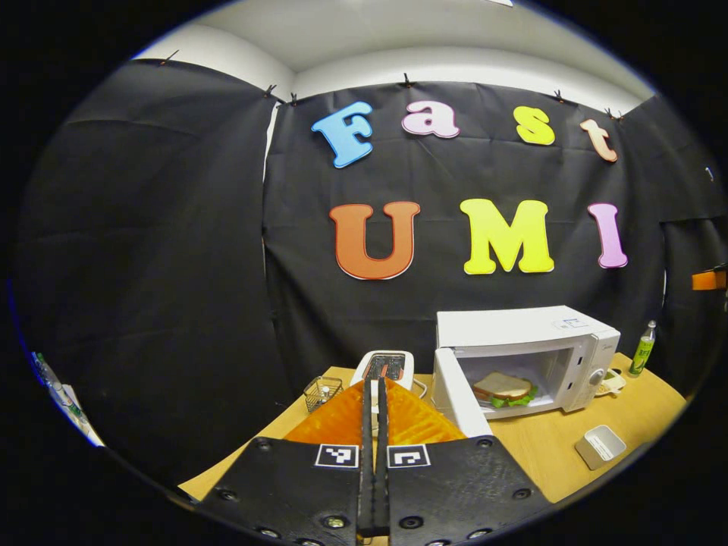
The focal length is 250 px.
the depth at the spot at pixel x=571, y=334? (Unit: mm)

Approx. 336 mm

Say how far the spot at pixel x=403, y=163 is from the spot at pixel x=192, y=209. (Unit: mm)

Approx. 750 mm

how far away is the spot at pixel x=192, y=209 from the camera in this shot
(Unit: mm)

Approx. 594 mm

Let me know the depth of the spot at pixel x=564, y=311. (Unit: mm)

Approx. 477 mm

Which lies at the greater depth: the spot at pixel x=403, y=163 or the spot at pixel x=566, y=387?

The spot at pixel x=403, y=163

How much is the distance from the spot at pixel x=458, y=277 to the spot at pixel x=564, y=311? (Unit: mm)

Approx. 387 mm

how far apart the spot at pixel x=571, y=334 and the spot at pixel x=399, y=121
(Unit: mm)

Approx. 1008 mm

